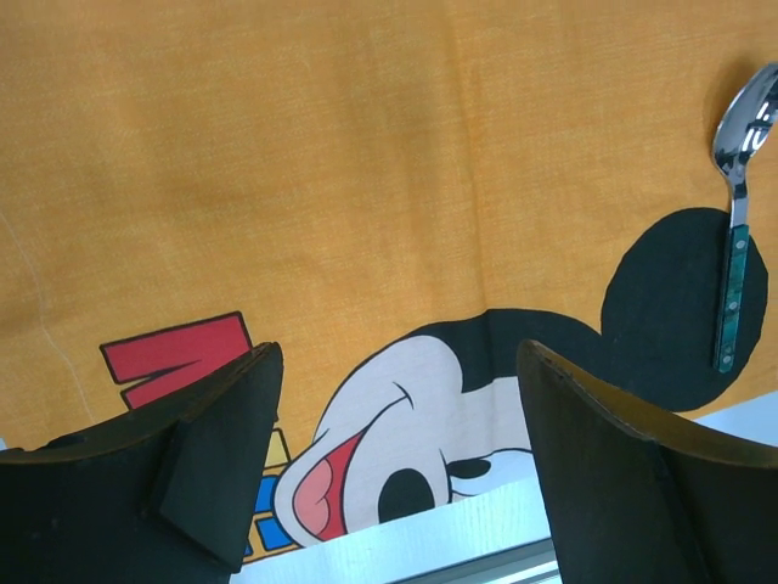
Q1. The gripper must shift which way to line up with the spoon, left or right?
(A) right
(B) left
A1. A

